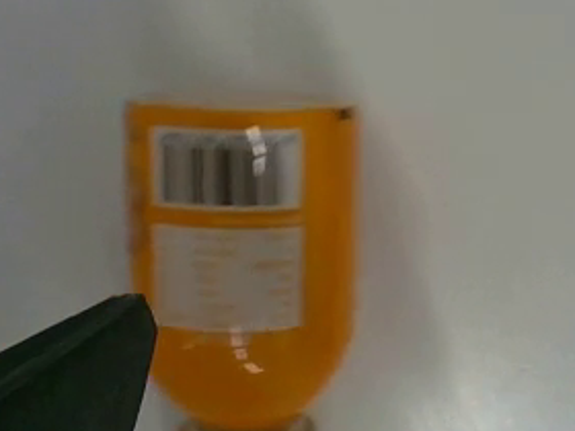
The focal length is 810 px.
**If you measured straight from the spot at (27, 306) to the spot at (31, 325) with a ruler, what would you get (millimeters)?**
6 mm.

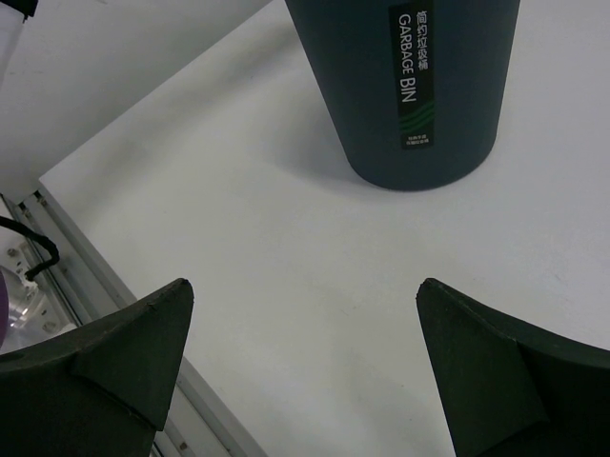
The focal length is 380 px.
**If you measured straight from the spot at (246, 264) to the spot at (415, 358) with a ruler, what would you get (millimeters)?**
179 mm.

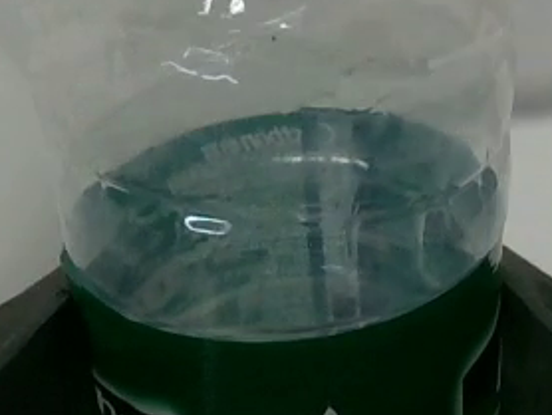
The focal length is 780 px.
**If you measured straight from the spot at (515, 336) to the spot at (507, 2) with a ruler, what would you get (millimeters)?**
577 mm.

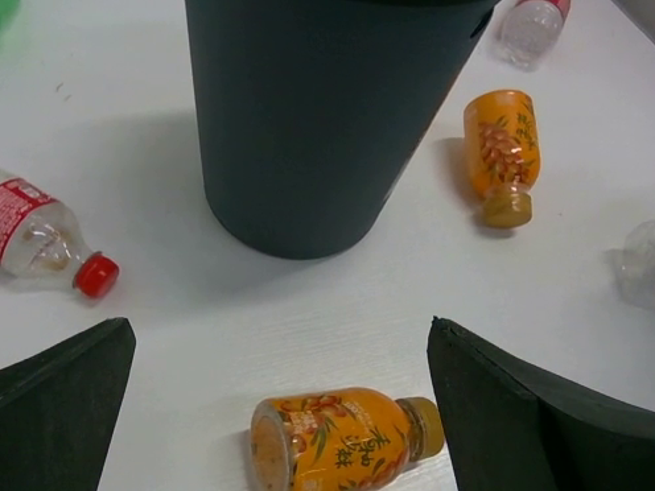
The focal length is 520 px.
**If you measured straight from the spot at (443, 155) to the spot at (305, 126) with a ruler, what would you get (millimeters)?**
254 mm.

